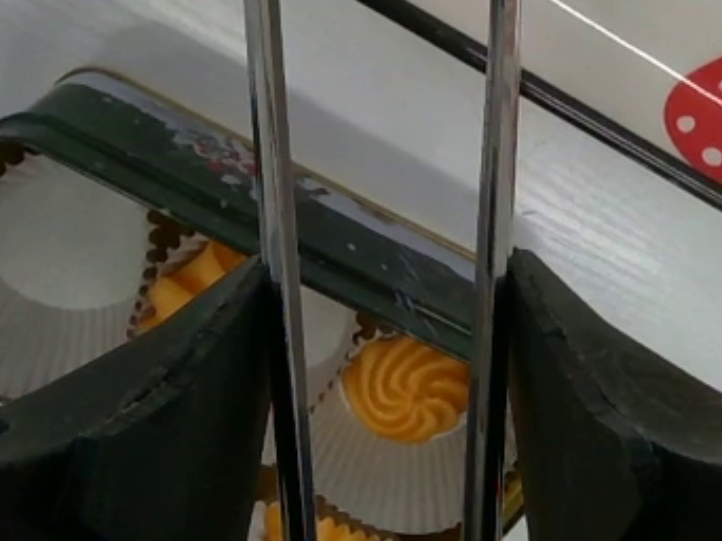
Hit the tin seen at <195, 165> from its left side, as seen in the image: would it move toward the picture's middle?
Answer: yes
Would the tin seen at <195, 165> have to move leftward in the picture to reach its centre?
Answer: no
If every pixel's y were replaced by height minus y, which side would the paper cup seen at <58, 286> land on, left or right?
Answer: left
